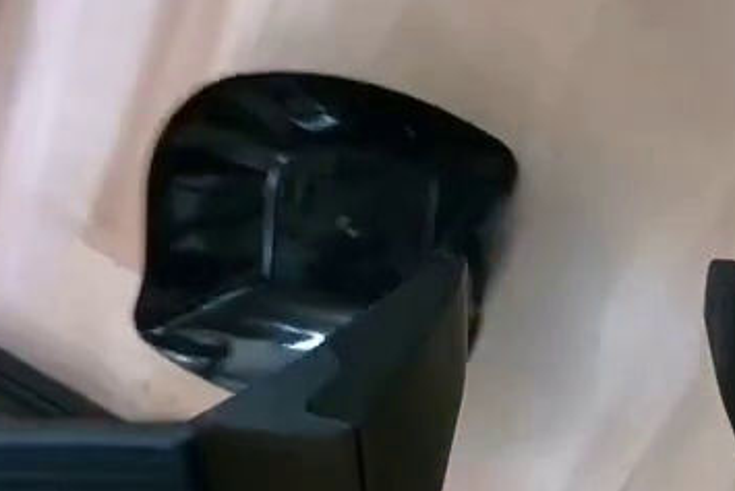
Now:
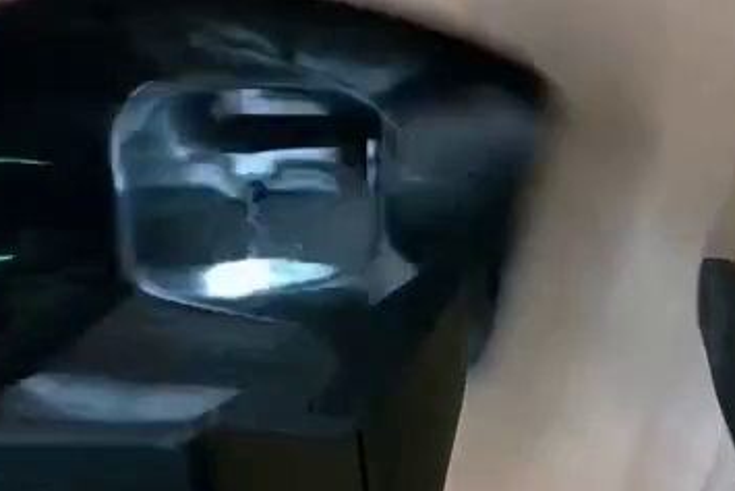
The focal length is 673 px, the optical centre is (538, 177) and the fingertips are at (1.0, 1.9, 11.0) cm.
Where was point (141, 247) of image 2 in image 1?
[274, 247]
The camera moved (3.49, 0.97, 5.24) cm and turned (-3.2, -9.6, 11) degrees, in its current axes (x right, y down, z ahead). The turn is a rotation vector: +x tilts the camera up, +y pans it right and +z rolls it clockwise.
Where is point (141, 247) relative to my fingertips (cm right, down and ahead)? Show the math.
Match in image 1: (274, 247)
Lens distortion: small
Corrected for the turn = (274, 247) rotated by (3.2, 9.6, -11) degrees = (411, 243)
Disparity in x = 411 - 141 = 270 px
Pixels from centre = 411 - 538 = -127 px
Depth = (focal length × move right - pixels from centre × move ahead) / disparity = (673 × 3.49 - (-127) × 5.24) / 270 = (2348.77 - (-665.48)) / 270 = 3014.25 / 270 = 11.2 cm
Right of the camera = (x - centre x) × depth / focal length = (141 - 538) × 11.2 / 673 = -6.6 cm
Down from the camera = (y - centre y) × depth / focal length = (247 - 177) × 11.2 / 673 = 1.2 cm
From the fingertips = (right, down, depth) - fingertips = (-6.6, 1.2, 11.2) - (1.0, 1.9, 11.0) = (-7.6, -0.7, 0.2) cm
Between the fingers? no
